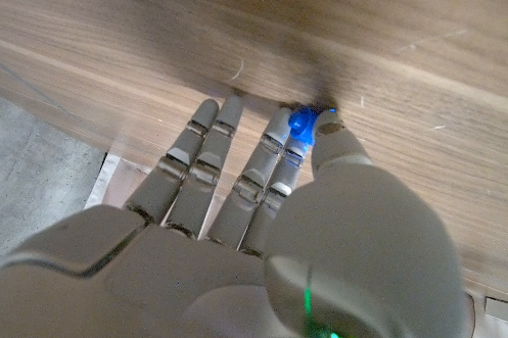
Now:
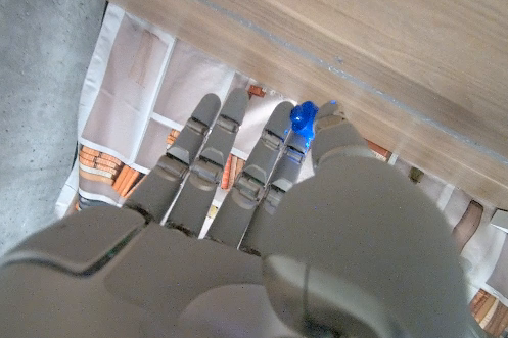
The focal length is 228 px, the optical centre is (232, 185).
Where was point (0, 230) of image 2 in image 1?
out of view
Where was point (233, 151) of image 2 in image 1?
hidden
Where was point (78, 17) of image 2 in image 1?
[81, 165]
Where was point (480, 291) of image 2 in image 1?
out of view
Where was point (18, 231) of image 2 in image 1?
out of view
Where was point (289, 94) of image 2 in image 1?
hidden
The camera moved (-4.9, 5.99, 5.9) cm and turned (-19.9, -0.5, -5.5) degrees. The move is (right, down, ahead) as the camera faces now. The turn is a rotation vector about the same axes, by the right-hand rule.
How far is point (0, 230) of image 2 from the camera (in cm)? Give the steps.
Match in image 1: out of view, so can't triangulate
Depth by eye ≈ 64.2 cm
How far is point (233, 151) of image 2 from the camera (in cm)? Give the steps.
Match in image 1: hidden, so can't triangulate
Depth by eye ≈ 66.4 cm
